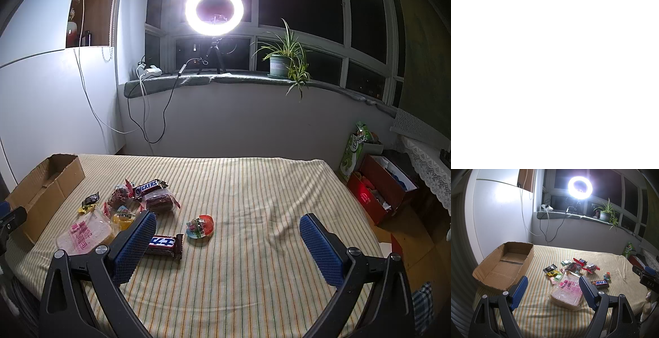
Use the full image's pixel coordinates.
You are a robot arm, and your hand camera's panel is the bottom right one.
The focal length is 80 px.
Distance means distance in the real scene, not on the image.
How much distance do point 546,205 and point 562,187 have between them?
791mm

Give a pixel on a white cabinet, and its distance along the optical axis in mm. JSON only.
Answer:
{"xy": [500, 220], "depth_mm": 300}

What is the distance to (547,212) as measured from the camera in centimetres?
67.4

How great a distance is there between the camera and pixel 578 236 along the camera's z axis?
767 millimetres

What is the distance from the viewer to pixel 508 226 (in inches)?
15.06

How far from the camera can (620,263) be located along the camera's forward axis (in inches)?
14.93

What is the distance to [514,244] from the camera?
370 millimetres

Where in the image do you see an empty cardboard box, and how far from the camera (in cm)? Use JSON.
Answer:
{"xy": [502, 265], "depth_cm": 30.0}

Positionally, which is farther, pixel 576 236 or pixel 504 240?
pixel 576 236

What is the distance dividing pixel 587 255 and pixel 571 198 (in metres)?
1.322

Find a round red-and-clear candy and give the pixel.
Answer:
(607, 276)

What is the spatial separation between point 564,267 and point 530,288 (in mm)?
166

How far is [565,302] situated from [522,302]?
120 mm

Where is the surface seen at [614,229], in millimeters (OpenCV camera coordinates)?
(674, -282, 666)

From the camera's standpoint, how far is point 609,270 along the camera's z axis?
32.7cm

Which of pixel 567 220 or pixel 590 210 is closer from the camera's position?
pixel 567 220

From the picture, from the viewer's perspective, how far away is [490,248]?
0.877 feet

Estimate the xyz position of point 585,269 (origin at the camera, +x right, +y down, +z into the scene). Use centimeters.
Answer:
(12.9, 5.6, 30.3)

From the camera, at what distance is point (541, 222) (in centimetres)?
72.7

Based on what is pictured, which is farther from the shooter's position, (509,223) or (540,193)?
(540,193)
